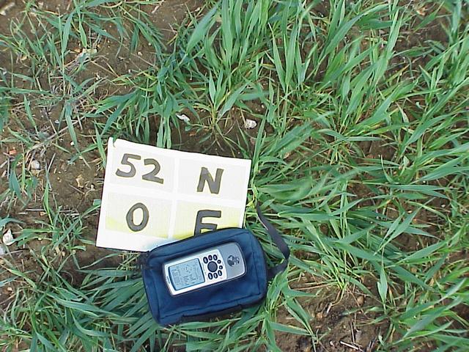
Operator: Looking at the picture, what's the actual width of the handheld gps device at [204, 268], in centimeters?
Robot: ~6.5 cm
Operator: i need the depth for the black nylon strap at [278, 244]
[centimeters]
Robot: ~133.4 cm
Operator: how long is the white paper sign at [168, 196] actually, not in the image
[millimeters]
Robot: ~281 mm
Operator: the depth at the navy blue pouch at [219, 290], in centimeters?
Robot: ~134.3 cm
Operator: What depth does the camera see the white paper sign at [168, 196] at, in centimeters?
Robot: ~136.4 cm
